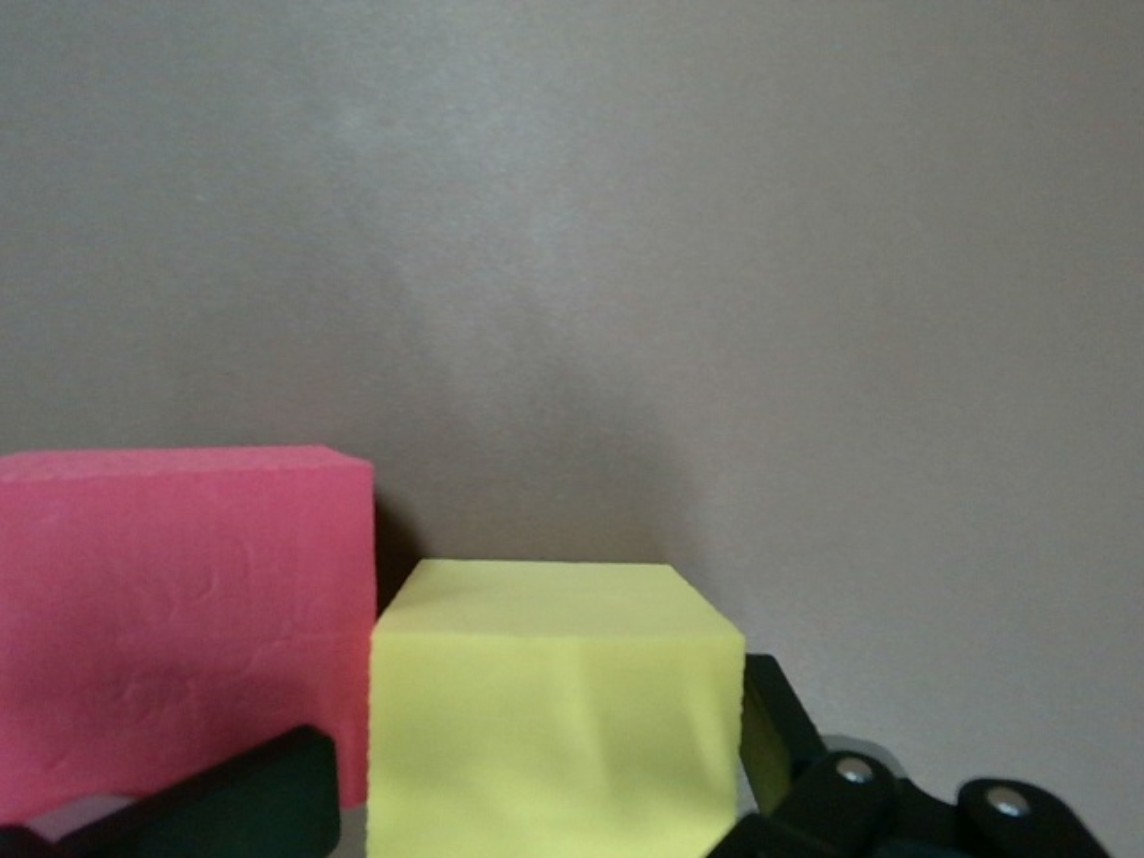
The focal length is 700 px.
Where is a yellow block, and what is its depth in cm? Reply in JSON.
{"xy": [556, 706], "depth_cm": 11.5}
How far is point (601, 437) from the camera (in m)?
0.175
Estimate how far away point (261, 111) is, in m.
0.167
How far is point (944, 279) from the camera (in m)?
0.182
